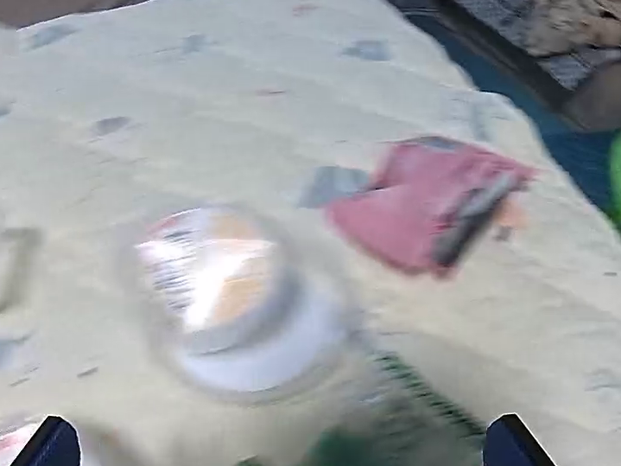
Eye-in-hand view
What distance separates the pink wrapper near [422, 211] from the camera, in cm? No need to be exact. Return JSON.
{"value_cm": 24}
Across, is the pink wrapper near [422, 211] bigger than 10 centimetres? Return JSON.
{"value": false}
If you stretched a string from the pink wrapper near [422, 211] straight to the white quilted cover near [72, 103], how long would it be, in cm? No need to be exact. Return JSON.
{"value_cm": 26}
